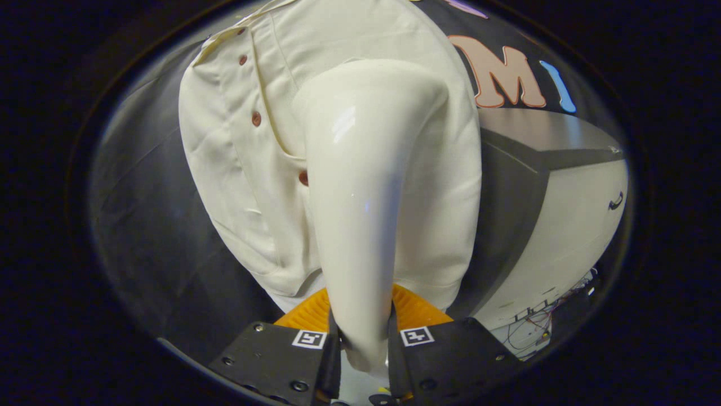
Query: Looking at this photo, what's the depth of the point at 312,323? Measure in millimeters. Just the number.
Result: 80
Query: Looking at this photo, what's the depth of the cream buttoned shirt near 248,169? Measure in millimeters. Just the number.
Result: 155
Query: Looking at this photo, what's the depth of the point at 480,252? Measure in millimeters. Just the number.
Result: 182
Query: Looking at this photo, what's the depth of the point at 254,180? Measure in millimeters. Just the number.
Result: 160
